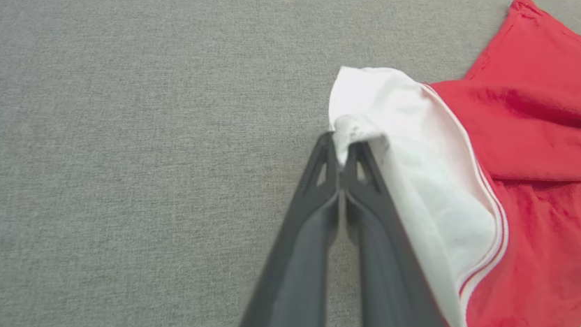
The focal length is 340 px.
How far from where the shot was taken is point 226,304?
0.183 m

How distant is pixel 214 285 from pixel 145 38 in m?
0.188

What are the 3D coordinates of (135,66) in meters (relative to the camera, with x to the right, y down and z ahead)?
(-0.109, -0.069, 0.246)

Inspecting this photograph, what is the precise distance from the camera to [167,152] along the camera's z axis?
21.6cm

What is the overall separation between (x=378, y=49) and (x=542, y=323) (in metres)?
0.220

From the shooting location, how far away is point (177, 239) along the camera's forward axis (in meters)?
0.194

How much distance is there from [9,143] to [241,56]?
153 millimetres

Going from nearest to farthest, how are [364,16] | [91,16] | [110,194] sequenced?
[110,194] < [91,16] < [364,16]

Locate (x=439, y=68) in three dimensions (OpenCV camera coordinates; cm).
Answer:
(12.8, -8.1, 27.4)

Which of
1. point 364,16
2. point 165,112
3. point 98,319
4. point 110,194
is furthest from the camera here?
point 364,16

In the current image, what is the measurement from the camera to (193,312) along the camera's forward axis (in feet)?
0.593

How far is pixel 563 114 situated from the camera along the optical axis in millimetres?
236

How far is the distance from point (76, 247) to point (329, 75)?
0.190 metres

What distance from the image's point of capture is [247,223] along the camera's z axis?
20.0cm

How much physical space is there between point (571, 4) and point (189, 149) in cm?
47.3

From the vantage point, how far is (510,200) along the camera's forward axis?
0.211 metres

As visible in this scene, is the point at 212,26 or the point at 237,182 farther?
the point at 212,26

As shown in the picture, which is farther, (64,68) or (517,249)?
(64,68)

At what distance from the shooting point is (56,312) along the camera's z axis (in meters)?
0.176

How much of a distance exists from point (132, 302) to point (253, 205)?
0.074 metres

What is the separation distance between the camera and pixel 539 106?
0.779ft

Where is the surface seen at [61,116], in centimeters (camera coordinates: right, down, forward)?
(-14.3, -3.0, 22.3)

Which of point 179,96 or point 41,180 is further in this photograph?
point 179,96
